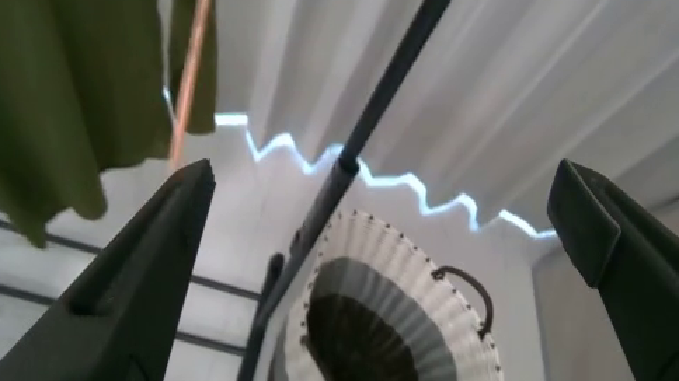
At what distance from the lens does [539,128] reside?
1.16m

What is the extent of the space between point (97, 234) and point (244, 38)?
24.21 inches

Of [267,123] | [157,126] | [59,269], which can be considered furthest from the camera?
[267,123]

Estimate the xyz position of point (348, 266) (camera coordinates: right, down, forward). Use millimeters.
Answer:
(22, 168, 1006)

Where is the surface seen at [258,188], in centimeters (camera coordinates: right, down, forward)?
(-23.5, -0.7, 134.8)

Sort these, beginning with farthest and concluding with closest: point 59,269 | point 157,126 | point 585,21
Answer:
point 59,269 > point 585,21 > point 157,126

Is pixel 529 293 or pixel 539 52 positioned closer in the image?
pixel 539 52

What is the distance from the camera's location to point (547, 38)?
3.150 feet

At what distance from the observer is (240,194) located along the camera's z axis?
1.32 meters

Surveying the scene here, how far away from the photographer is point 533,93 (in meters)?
1.07

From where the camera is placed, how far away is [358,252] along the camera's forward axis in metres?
0.97

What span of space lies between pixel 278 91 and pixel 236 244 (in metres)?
0.43

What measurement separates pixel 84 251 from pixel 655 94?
1.40 meters

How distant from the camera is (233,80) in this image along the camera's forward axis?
1.28 m

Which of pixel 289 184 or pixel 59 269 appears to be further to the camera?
pixel 289 184

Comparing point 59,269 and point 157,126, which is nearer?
point 157,126

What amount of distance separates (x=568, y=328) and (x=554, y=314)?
72 mm

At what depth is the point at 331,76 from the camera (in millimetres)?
1170

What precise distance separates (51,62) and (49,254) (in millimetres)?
755

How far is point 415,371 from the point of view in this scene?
102.0 centimetres

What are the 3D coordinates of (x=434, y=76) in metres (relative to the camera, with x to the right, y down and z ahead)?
(0.235, -0.283, 1.116)

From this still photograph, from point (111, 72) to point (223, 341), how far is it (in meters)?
0.71

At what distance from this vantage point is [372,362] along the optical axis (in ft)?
3.54
